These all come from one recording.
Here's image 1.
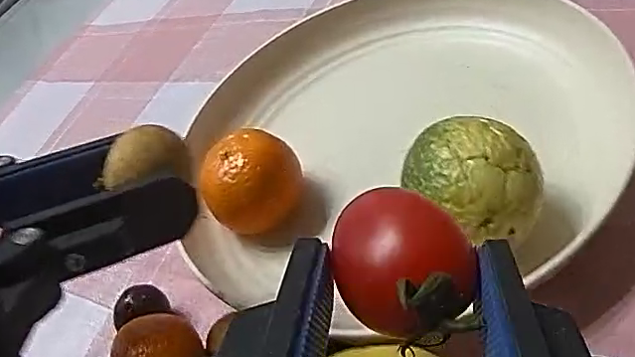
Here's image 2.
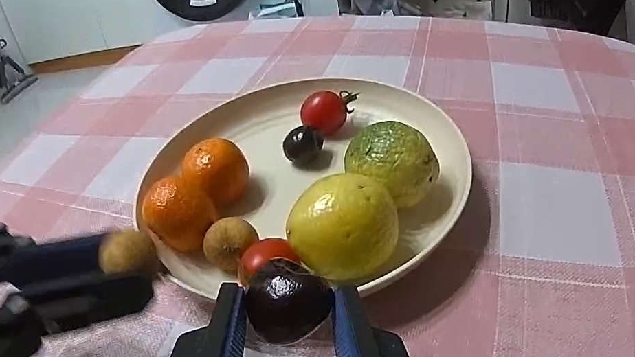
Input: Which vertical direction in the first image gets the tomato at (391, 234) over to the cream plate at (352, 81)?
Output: Up
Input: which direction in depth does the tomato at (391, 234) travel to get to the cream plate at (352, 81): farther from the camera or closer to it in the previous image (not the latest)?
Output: Farther
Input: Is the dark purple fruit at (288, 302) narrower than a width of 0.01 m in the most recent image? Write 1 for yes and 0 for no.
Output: 0
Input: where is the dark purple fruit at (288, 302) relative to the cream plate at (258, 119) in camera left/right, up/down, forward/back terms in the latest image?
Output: Right by 0.023 m / down by 0.091 m / back by 0.211 m
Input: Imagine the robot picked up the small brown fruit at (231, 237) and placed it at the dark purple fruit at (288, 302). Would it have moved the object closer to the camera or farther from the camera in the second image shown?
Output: Closer
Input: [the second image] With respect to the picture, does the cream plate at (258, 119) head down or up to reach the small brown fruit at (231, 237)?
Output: Down
